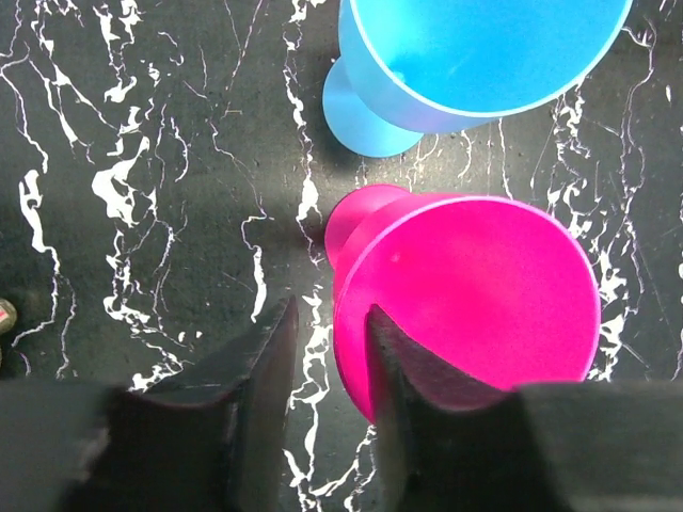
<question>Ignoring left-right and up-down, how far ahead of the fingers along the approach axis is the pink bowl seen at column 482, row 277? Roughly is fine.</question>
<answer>0.03 metres from the fingertips.</answer>
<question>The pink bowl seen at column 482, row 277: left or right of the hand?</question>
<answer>Right, that's it.</answer>
